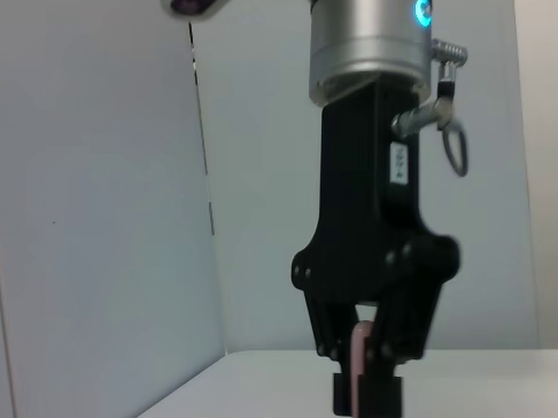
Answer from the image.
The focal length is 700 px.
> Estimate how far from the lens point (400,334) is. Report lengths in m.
0.306 m.
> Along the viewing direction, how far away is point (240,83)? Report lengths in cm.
91.3 cm.
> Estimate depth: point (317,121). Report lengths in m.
0.893 m.
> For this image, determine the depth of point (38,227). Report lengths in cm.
60.9 cm.
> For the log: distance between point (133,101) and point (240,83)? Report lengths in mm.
185 mm.
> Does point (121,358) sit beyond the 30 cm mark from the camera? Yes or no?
Yes.
